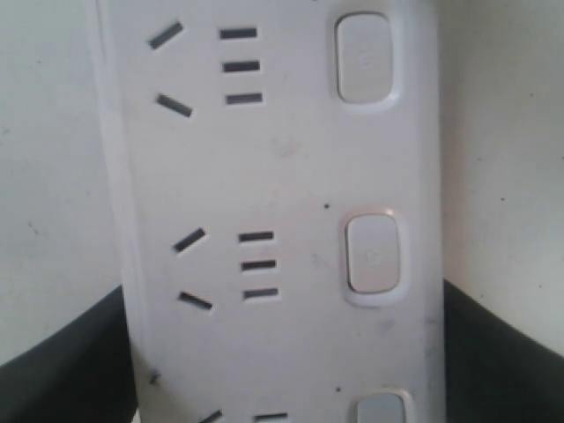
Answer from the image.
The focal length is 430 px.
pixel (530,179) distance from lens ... 12 centimetres
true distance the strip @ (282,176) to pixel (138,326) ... 4 centimetres
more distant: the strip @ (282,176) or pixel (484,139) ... pixel (484,139)
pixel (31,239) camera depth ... 12 centimetres
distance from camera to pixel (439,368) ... 9 centimetres
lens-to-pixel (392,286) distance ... 9 centimetres
